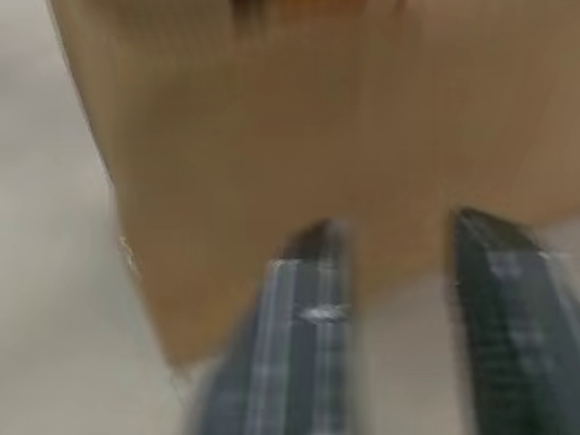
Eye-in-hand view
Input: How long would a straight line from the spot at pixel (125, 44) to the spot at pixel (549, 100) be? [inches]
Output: Around 4.1 in, point to point.
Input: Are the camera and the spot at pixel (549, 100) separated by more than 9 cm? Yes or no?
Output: Yes.
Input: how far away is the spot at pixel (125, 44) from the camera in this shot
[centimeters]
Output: Somewhere near 11.3 cm.
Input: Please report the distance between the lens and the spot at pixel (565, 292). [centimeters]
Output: Around 7.0 cm.
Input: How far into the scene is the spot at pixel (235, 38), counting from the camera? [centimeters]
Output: I'd say 11.7 cm.
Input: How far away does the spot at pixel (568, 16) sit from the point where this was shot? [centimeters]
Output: Estimated at 14.4 cm.
